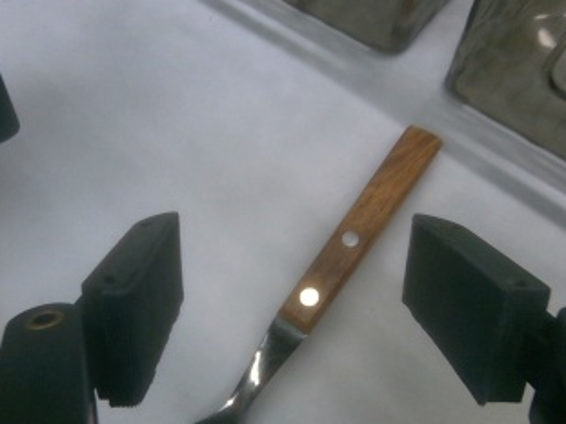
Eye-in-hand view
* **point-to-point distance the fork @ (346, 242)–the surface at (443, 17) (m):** 0.133
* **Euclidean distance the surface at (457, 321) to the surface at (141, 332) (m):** 0.060
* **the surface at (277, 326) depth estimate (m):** 0.138
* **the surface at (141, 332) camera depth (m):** 0.068
